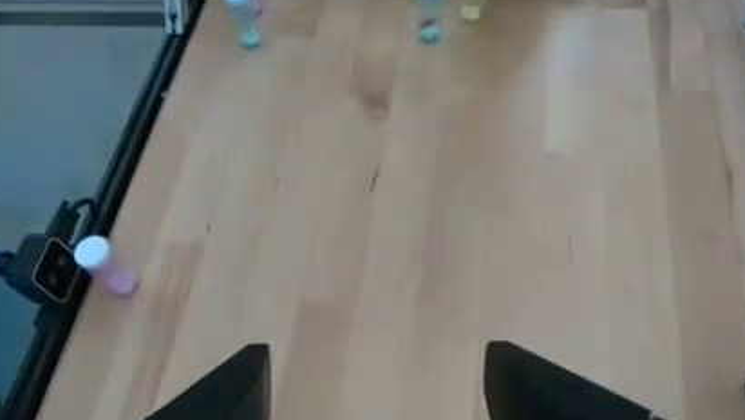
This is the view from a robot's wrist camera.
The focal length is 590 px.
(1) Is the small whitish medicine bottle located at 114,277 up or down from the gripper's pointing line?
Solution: Down
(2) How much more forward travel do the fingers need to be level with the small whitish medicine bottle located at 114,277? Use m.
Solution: About 0.348 m
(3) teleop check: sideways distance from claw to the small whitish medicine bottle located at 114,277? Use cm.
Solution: 18.6 cm to the left
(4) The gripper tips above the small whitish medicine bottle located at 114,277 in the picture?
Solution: No
